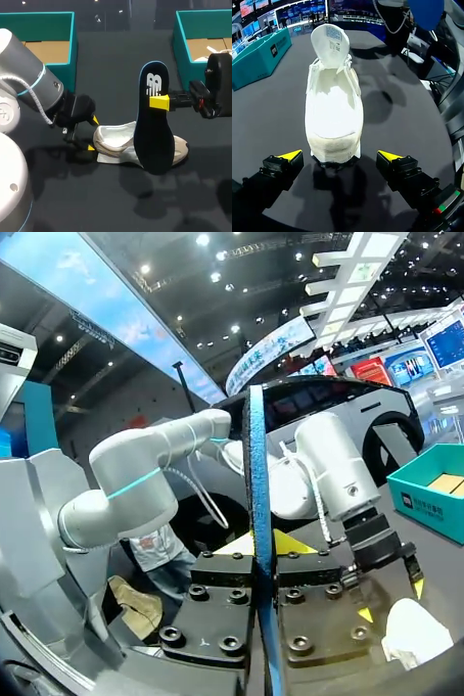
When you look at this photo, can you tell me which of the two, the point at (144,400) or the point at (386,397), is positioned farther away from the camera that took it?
The point at (144,400) is the more distant one.
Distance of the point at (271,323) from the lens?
The camera is 6.20m from the point at (271,323).
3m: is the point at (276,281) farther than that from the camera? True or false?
True
